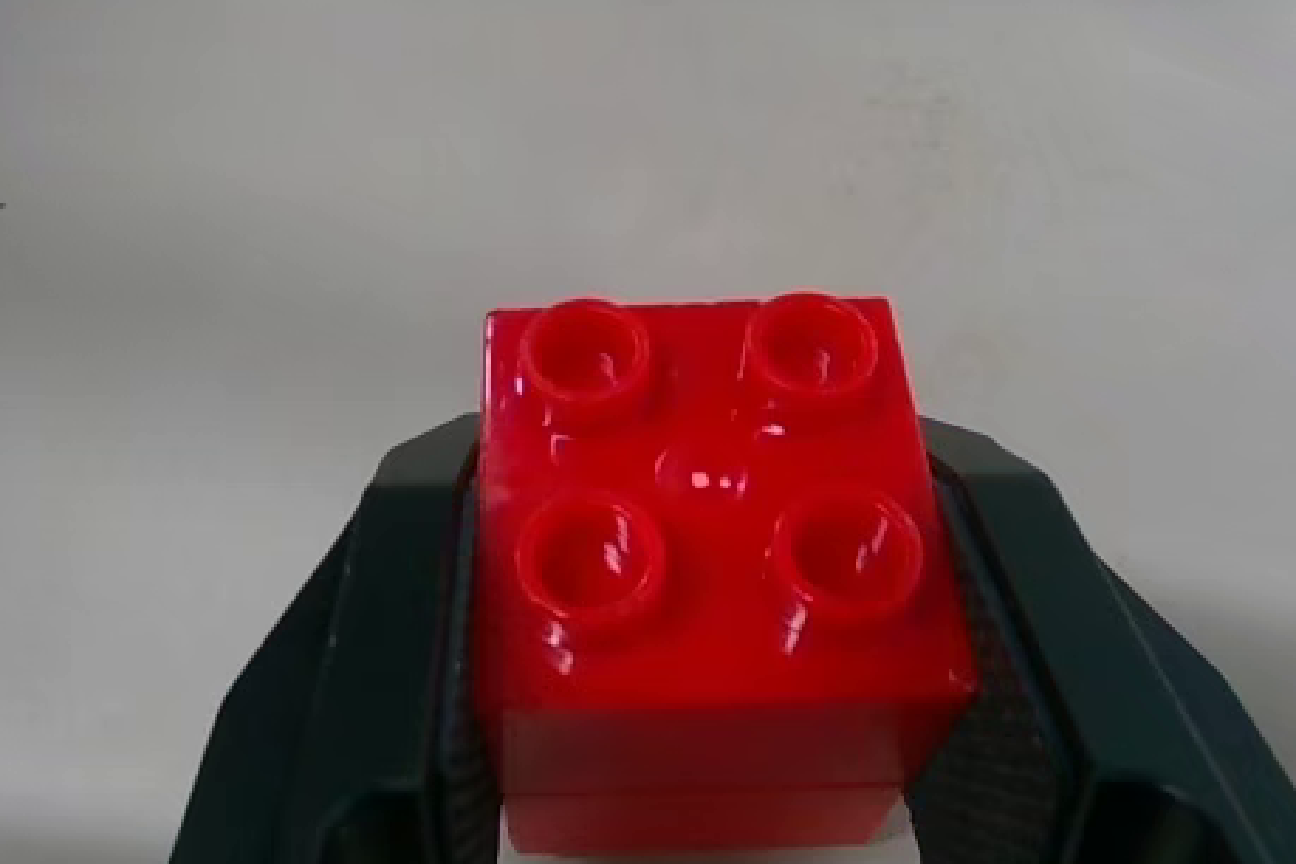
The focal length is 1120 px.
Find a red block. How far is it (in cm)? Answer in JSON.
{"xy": [721, 648], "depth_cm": 6.8}
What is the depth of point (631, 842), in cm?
8.5
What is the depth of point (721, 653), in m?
0.07
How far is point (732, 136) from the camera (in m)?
0.13
